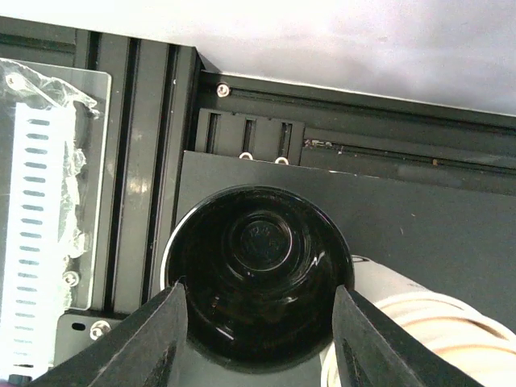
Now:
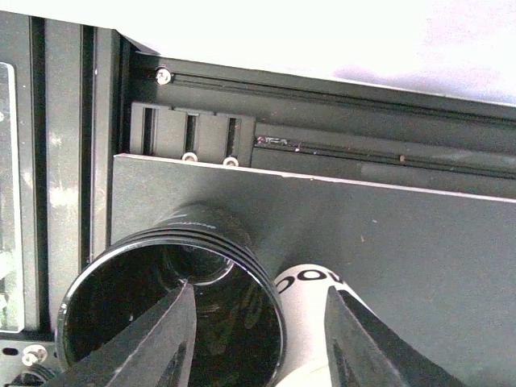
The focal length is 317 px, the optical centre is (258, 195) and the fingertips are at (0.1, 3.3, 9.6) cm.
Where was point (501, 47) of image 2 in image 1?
out of view
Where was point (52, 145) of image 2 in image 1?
[133, 140]
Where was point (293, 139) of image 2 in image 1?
[337, 142]
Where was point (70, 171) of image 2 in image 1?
[146, 163]
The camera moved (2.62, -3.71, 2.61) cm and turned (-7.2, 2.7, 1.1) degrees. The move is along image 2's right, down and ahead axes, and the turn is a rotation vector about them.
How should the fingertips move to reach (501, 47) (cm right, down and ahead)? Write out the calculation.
In image 1: out of view, so can't triangulate
Depth ≈ 13.5 cm
Right of the camera ≈ 10.5 cm
Down from the camera ≈ -6.4 cm
Offset = (right, down, depth) − fingertips = (10.5, -6.4, 13.5) − (0.1, 3.3, 9.6) = (10.4, -9.7, 3.9) cm
Is that point where the fingertips would close? no
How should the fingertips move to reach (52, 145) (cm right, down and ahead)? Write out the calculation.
In image 1: (133, 140)
Lens distortion: small
Without the rotation = (133, 140) rotated by (7.2, -2.7, -1.1) degrees = (110, 99)
Parallax in x = 110 − 52 = 58 px
Pixels from centre = 110 − 258 = -148 px
Depth = (focal length × move right − pixels from centre × move ahead) / parallax = (317 × 2.62 − (-148) × 2.61) / 58 = (830.54 − (-386.28)) / 58 = 1216.82 / 58 = 21.0 cm
Right of the camera ≈ -13.9 cm
Down from the camera ≈ -3.4 cm
Offset = (right, down, depth) − fingertips = (-13.9, -3.4, 21.0) − (0.1, 3.3, 9.6) = (-14.0, -6.7, 11.4) cm
Is that point where the fingertips would close? no
